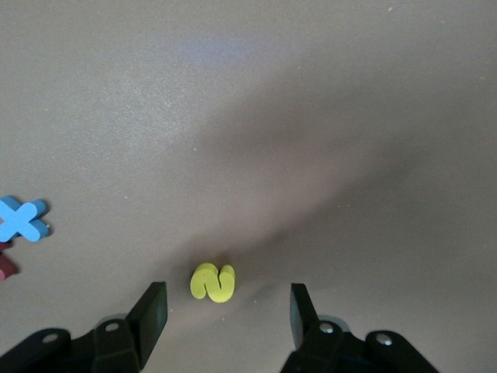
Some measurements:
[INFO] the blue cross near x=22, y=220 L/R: left
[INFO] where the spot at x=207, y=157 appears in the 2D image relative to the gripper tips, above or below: above
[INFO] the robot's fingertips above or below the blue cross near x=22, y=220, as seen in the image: below
